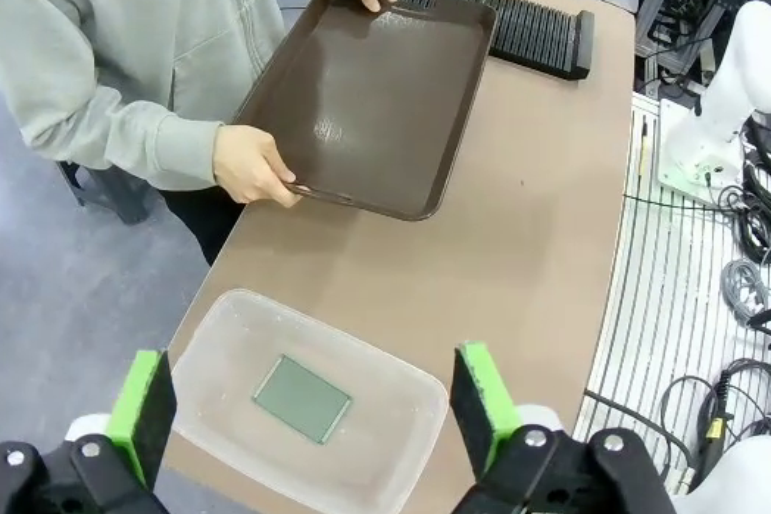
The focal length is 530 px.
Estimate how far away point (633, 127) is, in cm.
104.8
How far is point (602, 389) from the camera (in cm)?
79.1
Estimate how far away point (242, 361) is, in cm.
73.4
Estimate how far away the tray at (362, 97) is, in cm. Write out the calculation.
True size ≈ 28.3 cm
Edge pixels: (271, 58), (465, 120)
Size in the image = √((465 − 271)² + (120 − 58)²) = 204 px
Depth = focal length × true size / size in the image = 530 × 28.3 / 204 = 73.5 cm
